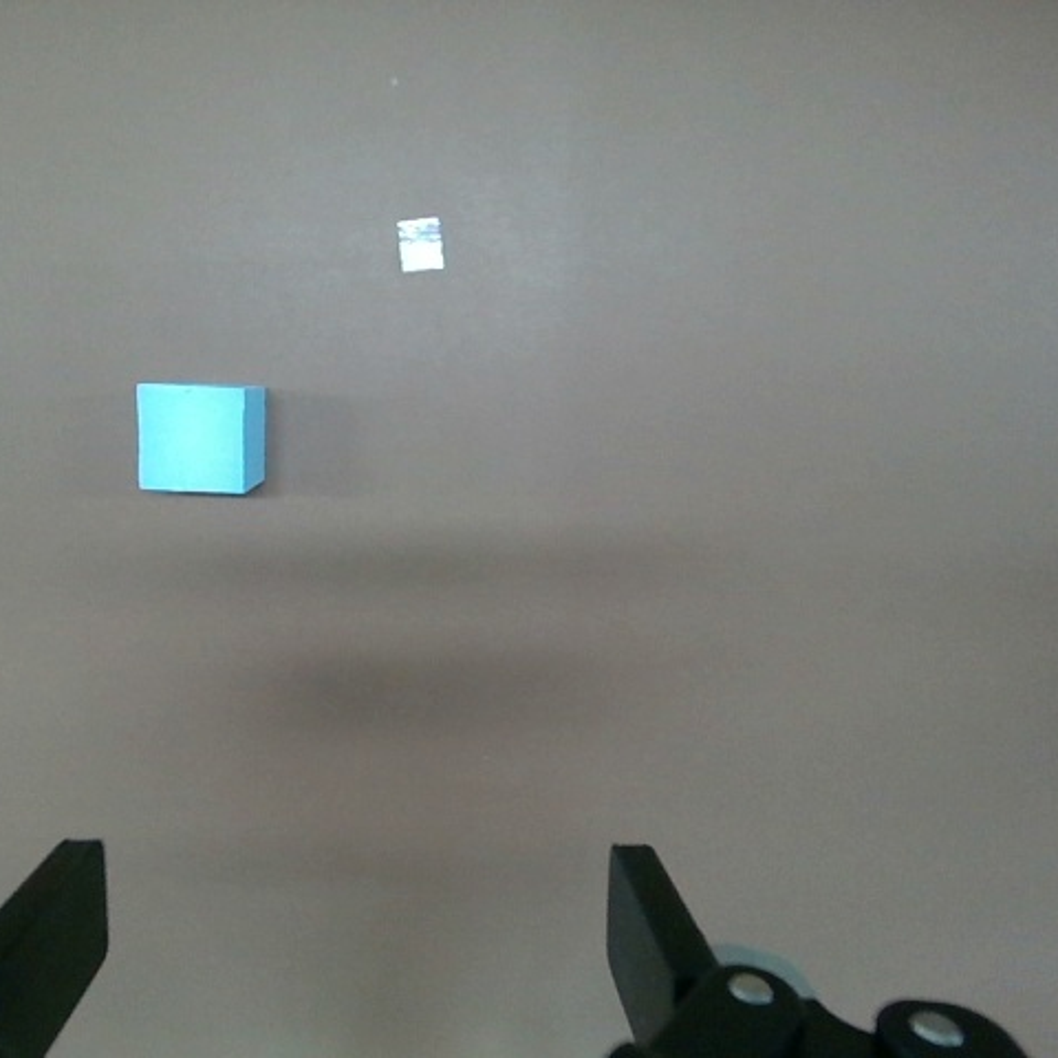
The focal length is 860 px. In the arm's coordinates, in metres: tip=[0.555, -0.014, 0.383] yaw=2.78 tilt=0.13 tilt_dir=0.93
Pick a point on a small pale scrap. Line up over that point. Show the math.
Small pale scrap: at (419, 245)
Spot straight below the gripper: (420, 505)
Error right in the image ≈ 0.003 m
Error up in the image ≈ 0.159 m
Image right, in the arm's axes = (cos(yaw), sin(yaw)) = (cos(2.78), sin(2.78)) = (-0.935, 0.354)
Image up, in the arm's axes = (-sin(yaw), cos(yaw)) = (-0.354, -0.935)
Move = error right * image right + error up * image up = 0.003 * (-0.935, 0.354) + 0.159 * (-0.354, -0.935) = (-0.059, -0.148) m
New position = tip + move = (0.555, -0.014) + (-0.059, -0.148) = (0.496, -0.162) m
Distance to move = sqrt((-0.059)^2 + (-0.148)^2) = 0.159 m
Lined up already (within 0.02 m)? 0.159 >= 0.02, so no
